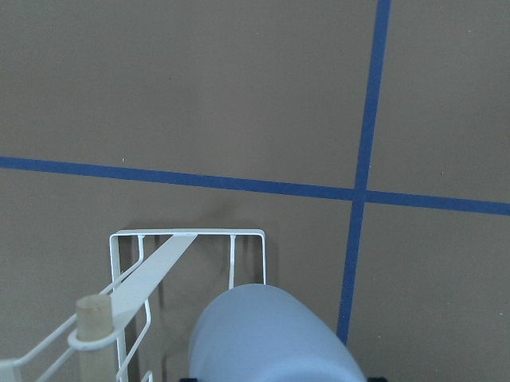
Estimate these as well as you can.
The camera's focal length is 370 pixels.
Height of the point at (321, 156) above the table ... 0.000 m.
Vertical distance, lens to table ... 0.307 m.
